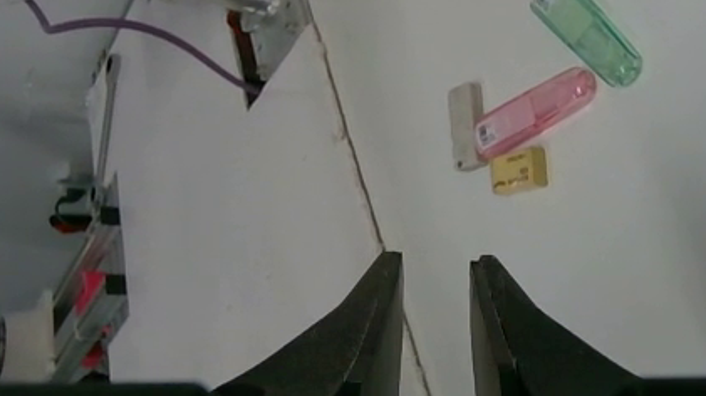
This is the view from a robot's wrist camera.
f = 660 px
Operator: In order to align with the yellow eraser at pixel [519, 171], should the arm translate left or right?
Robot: For the yellow eraser at pixel [519, 171], it's right.
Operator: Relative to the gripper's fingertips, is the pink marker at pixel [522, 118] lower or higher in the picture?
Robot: In the picture, the pink marker at pixel [522, 118] appears higher than the gripper's fingertips.
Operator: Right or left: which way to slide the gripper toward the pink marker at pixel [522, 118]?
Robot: Right, judging by the image.
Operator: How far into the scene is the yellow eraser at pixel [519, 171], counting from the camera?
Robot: Its depth is about 38.1cm.
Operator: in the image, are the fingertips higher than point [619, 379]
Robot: Yes.
